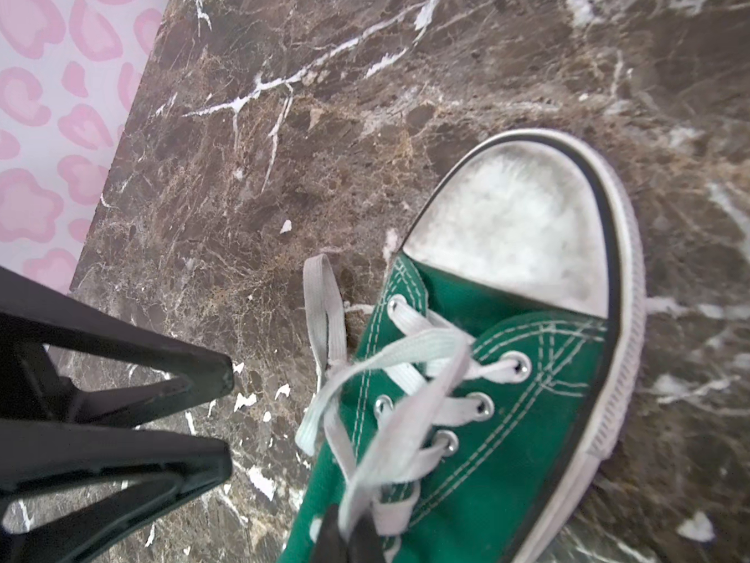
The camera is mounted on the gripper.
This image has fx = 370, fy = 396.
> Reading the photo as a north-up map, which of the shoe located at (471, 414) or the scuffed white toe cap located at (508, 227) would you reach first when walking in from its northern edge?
the scuffed white toe cap
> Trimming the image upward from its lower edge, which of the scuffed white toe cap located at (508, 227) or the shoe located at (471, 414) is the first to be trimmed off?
the shoe
